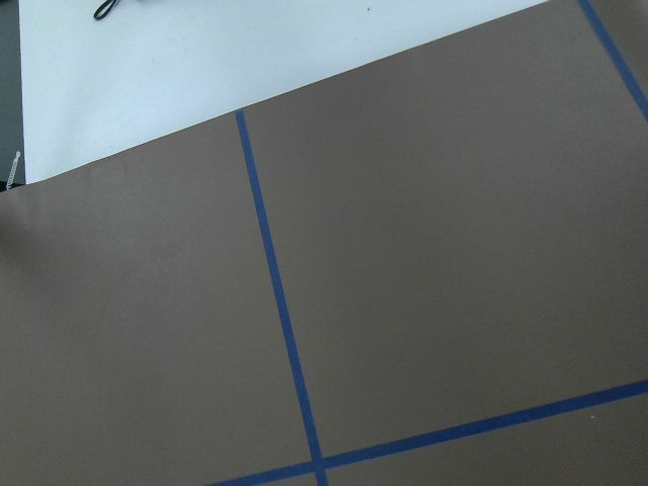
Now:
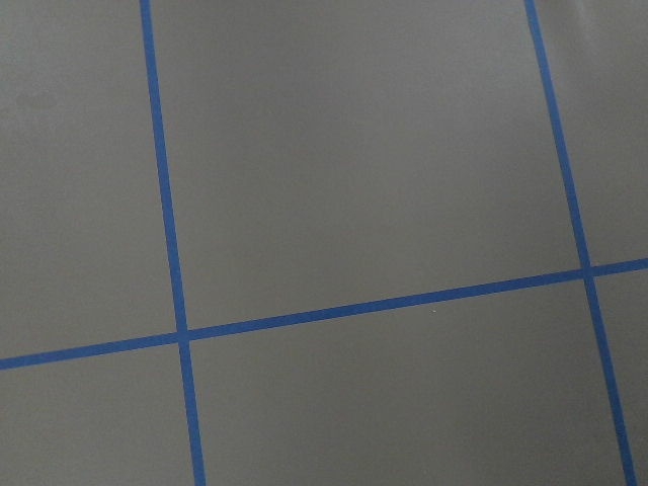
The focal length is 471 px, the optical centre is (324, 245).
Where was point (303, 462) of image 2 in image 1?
out of view
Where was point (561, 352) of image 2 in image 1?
out of view
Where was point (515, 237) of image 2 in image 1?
out of view
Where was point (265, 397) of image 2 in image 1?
out of view
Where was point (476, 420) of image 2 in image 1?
out of view
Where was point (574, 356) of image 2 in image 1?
out of view
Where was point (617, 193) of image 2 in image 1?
out of view
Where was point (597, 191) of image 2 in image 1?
out of view
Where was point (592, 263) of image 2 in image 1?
out of view
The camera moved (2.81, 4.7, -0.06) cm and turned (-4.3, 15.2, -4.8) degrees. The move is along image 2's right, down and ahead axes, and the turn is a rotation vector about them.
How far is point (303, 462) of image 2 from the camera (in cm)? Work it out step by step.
Same point in image 1: out of view, so can't triangulate
Estimated depth ≈ 44.0 cm
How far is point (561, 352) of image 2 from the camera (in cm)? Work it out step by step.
Same point in image 1: out of view, so can't triangulate
Estimated depth ≈ 45.7 cm
